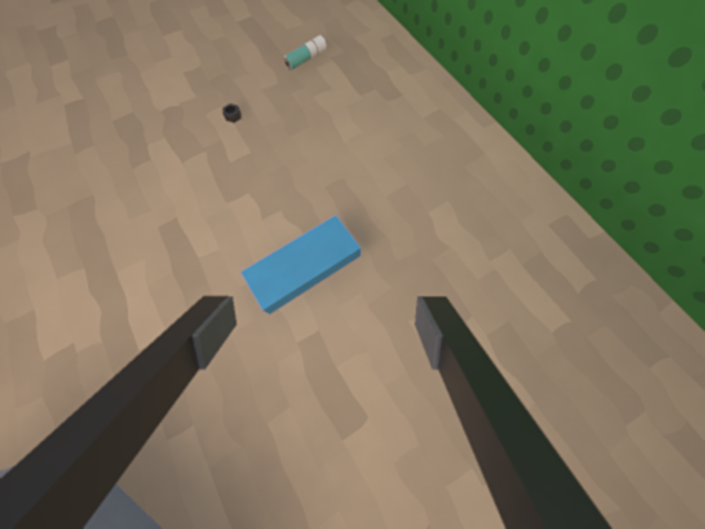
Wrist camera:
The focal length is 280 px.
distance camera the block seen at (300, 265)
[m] About 0.218 m from the camera.
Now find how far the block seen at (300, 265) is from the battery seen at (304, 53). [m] 0.249 m
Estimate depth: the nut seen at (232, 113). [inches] Looks like 11.2 in.
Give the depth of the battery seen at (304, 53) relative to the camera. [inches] I'd say 12.1 in.
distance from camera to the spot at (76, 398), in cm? It's about 20.5 cm away.
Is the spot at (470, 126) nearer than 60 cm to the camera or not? yes
